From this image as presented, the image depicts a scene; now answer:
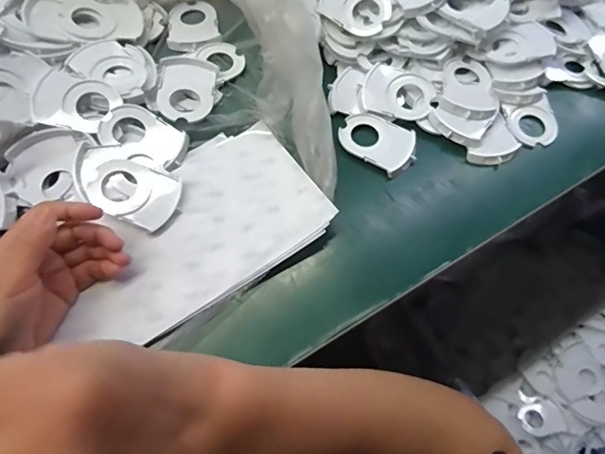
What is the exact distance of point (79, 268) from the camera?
382 mm

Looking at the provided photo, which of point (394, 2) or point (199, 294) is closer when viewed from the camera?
point (199, 294)

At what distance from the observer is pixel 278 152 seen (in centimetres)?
42.8

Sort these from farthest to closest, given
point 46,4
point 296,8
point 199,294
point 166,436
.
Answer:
point 46,4 → point 296,8 → point 199,294 → point 166,436

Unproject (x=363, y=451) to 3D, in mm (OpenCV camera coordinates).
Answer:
(29, 106, 202)

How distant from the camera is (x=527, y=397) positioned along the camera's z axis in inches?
28.57

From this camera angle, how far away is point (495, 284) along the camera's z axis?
2.630 feet

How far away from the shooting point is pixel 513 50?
45.6 centimetres

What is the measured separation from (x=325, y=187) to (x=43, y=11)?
0.352 meters

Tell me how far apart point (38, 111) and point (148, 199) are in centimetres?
13.8

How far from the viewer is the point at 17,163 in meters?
0.425

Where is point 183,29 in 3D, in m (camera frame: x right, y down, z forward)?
(-0.136, -0.229, 0.513)

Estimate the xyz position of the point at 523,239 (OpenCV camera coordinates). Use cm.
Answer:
(43.8, 2.4, 82.5)

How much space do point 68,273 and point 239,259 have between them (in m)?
0.140

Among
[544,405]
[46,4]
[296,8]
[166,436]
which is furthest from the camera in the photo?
[544,405]

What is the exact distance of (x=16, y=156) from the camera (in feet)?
1.390

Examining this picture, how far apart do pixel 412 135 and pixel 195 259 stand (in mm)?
245

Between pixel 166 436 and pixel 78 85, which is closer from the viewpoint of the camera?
pixel 166 436

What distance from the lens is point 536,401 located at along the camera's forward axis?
2.357 feet

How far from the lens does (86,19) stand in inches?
19.18

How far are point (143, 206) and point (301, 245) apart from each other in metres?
0.152

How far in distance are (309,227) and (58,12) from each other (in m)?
0.354
